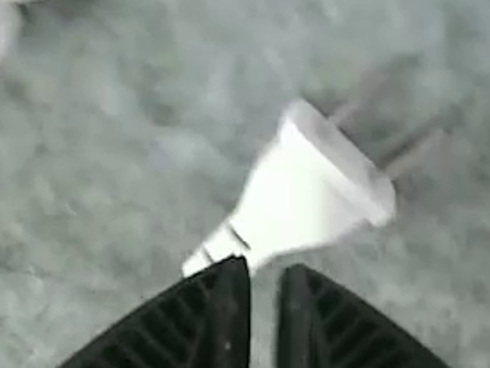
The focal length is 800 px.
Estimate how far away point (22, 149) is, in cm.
15.3
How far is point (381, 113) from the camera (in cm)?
14.4
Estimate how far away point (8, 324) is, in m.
0.173
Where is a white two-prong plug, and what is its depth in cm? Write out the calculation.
Position in the image: (313, 190)
Endpoints: (258, 160), (358, 226)
Apparent size = √((358 - 258)² + (226 - 160)²) = 120 px
Actual size ≈ 2.2 cm
Distance = focal length × actual size / apparent size = 800 × 2.2 / 120 = 14.7 cm
